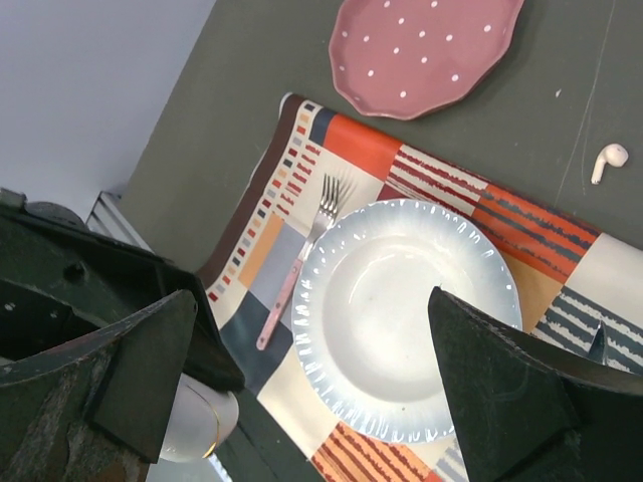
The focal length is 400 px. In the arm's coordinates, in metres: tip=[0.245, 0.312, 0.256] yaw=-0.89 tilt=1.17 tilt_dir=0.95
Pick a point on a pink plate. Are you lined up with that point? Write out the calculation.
Pink plate: at (407, 57)
Going straight down, the gripper lands at: (456, 317)
Error right in the picture ≈ -0.025 m
Error up in the picture ≈ 0.261 m
Picture right, in the arm's axes = (cos(yaw), sin(yaw)) = (cos(-0.89), sin(-0.89)) = (0.629, -0.777)
Picture up, in the arm's axes = (-sin(yaw), cos(yaw)) = (0.777, 0.629)
Move = error right × picture right + error up × picture up = -0.025 × (0.629, -0.777) + 0.261 × (0.777, 0.629) = (0.187, 0.184) m
Goal = tip + move = (0.245, 0.312) + (0.187, 0.184) = (0.432, 0.496) m
Distance to move = √(0.187² + 0.184²) = 0.262 m
Lined up (within 0.02 m)? 0.262 ≥ 0.02, so no
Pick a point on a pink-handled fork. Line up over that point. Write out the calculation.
Pink-handled fork: at (329, 203)
Going straight down, the gripper lands at: (456, 317)
Error right in the picture ≈ -0.126 m
Error up in the picture ≈ 0.125 m
Picture right, in the arm's axes = (cos(yaw), sin(yaw)) = (cos(-0.89), sin(-0.89)) = (0.629, -0.777)
Picture up, in the arm's axes = (-sin(yaw), cos(yaw)) = (0.777, 0.629)
Move = error right × picture right + error up × picture up = -0.126 × (0.629, -0.777) + 0.125 × (0.777, 0.629) = (0.018, 0.177) m
Goal = tip + move = (0.245, 0.312) + (0.018, 0.177) = (0.263, 0.489) m
Distance to move = √(0.018² + 0.177²) = 0.178 m
Lined up to begin with (within 0.02 m)? 0.178 ≥ 0.02, so no
